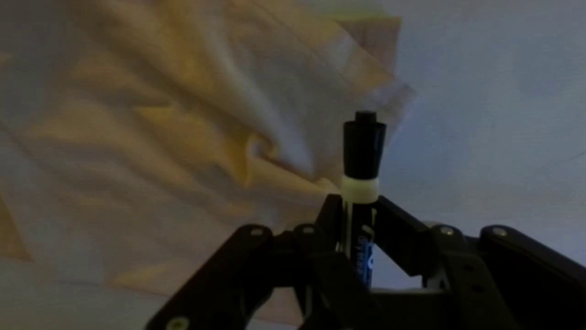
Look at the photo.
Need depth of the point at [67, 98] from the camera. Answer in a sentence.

The estimated depth of the point at [67, 98] from the camera is 8.9 inches.

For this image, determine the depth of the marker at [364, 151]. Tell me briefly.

The depth of the marker at [364, 151] is 5.7 inches.

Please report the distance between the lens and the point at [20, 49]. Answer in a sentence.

The estimated depth of the point at [20, 49] from the camera is 8.4 inches.

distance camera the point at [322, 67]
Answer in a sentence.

Relative to the camera, the point at [322, 67] sits at a depth of 8.2 inches.

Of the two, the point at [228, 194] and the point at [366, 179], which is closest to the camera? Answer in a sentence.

The nearer to the camera, of the point at [228, 194] and the point at [366, 179], is the point at [366, 179].

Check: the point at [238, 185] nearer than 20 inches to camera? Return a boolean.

True

